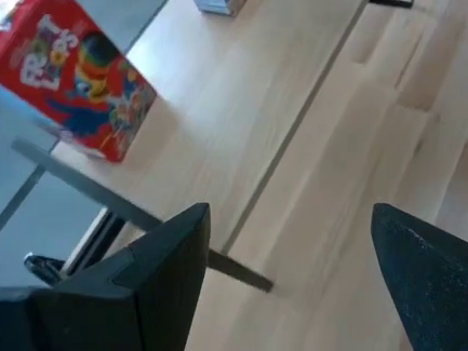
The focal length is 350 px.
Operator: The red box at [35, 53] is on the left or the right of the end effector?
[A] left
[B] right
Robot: [A] left
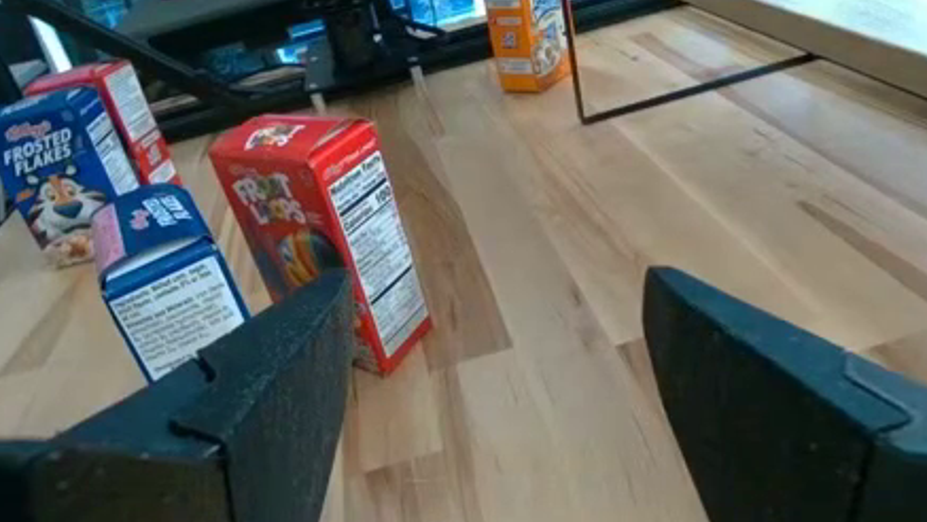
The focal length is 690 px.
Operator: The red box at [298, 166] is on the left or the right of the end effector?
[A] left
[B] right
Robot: [A] left
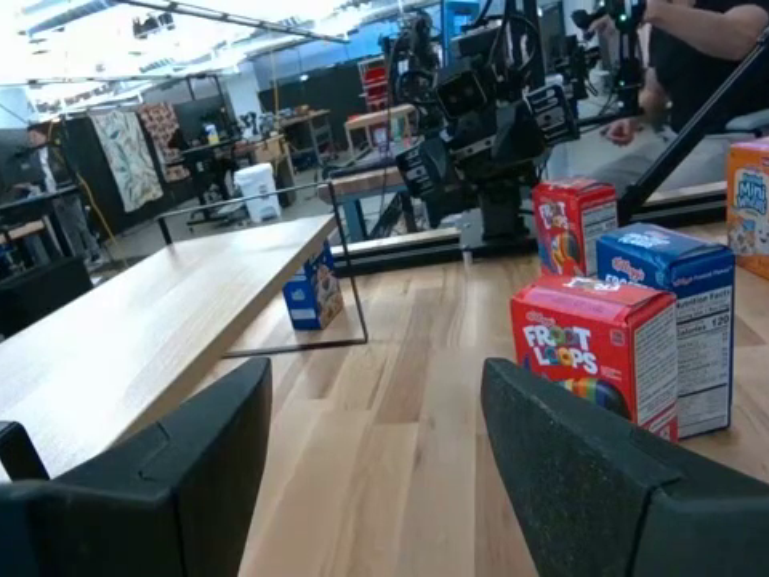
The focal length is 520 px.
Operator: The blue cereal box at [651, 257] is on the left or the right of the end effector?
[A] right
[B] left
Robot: [A] right
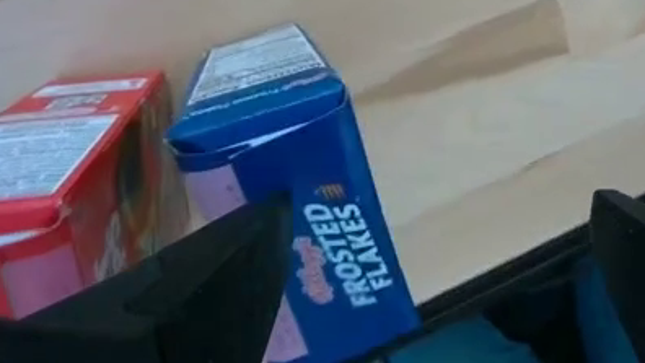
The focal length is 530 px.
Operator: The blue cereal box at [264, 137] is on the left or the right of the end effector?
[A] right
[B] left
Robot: [B] left
